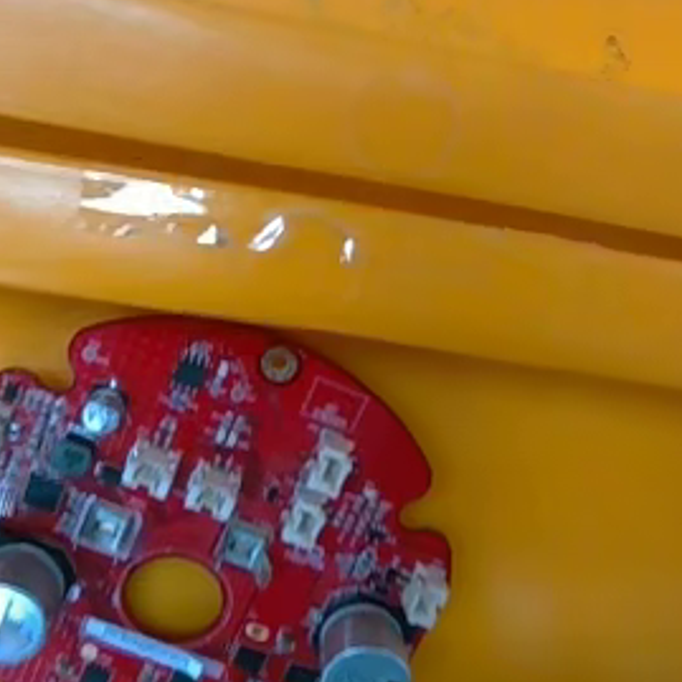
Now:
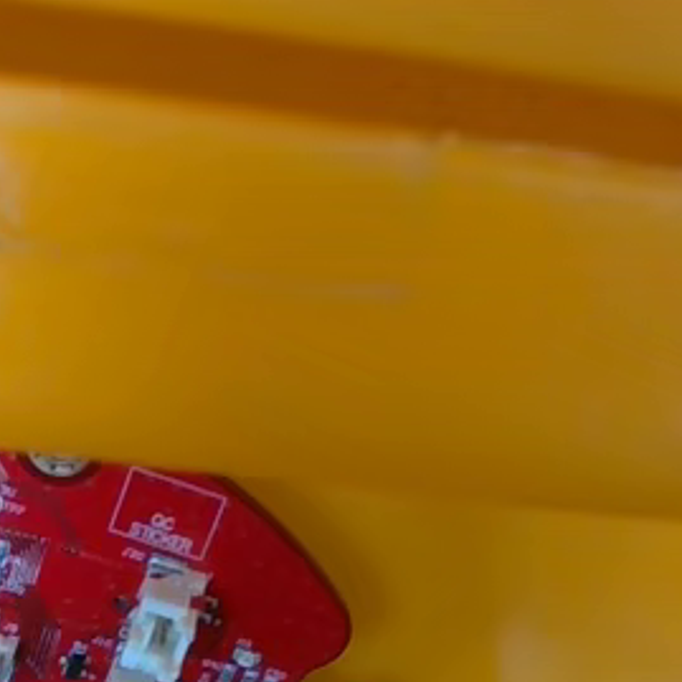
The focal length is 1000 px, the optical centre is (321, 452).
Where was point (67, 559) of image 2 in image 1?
[275, 429]
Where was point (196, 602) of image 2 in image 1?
[350, 454]
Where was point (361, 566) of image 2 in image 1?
[435, 448]
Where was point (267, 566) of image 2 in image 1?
[387, 438]
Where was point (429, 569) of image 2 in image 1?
[476, 452]
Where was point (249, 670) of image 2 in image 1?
[371, 501]
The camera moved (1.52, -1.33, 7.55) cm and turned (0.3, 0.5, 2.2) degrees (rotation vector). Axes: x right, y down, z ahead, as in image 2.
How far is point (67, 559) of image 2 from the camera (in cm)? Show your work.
In image 1: (275, 429)
Lens distortion: small
Corrected for the turn = (275, 429) rotated by (-0.3, -0.5, -2.2) degrees = (266, 436)
Parallax in x = 266 - 67 = 199 px
Pixels from centre = 266 - 321 = -55 px
Depth = (focal length × move right - pixels from centre × move ahead) / parallax = (1000 × 1.52 - (-55) × 7.55) / 199 = (1520 - (-415.25)) / 199 = 1935.25 / 199 = 9.7 cm
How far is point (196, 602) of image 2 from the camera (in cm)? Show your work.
In image 1: (350, 454)
Lens distortion: small
Corrected for the turn = (350, 454) rotated by (-0.3, -0.5, -2.2) degrees = (341, 458)
Parallax in x = 341 - 196 = 145 px
Pixels from centre = 341 - 321 = 20 px
Depth = (focal length × move right - pixels from centre × move ahead) / parallax = (1000 × 1.52 - 20 × 7.55) / 145 = (1520 - 151) / 145 = 1369 / 145 = 9.4 cm
